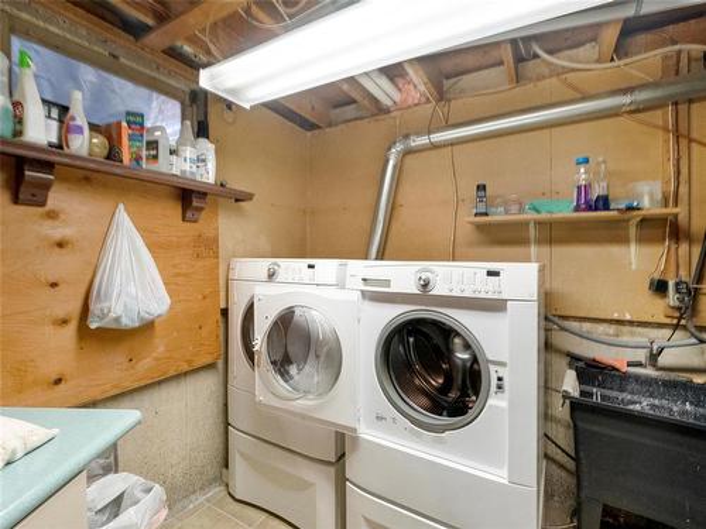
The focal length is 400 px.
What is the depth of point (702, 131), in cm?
149.8
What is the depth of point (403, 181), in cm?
210.6
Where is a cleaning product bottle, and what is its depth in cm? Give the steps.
Location: (28, 105)
Edges: (23, 50), (33, 143)
Size in the image = √((33 − 23)² + (143 − 50)²) = 94 px
Physical size ≈ 28.0 cm
Distance = focal length × physical size ÷ size in the image = 400 × 28.0 ÷ 94 = 119.1 cm
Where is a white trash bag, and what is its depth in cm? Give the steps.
Location: (126, 280)
Edges: (122, 205), (127, 327)
Size in the image = √((127 − 122)² + (327 − 205)²) = 122 px
Physical size ≈ 43.0 cm
Distance = focal length × physical size ÷ size in the image = 400 × 43.0 ÷ 122 = 141.0 cm
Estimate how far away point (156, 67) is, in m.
1.639
